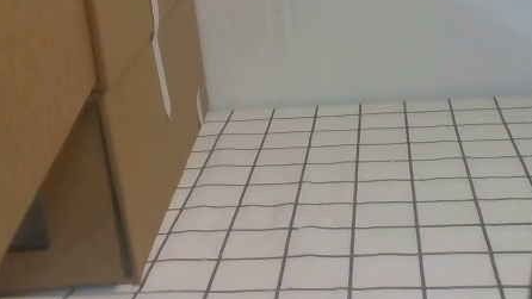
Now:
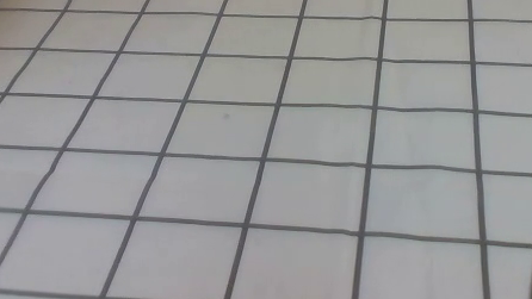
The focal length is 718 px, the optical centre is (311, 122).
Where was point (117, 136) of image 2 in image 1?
out of view
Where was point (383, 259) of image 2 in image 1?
out of view
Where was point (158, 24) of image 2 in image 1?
out of view
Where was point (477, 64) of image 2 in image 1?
out of view
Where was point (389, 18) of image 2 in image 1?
out of view
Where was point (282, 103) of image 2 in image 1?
out of view
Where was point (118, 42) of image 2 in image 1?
out of view
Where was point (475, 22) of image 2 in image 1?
out of view
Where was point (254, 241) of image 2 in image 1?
out of view
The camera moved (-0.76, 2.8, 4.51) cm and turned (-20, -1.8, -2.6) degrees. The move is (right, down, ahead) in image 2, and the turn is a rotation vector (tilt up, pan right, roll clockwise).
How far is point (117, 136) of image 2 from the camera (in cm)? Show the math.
Match in image 1: out of view, so can't triangulate
Depth ~ 34.9 cm
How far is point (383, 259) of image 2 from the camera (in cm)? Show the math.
Match in image 1: out of view, so can't triangulate
Depth ~ 28.4 cm
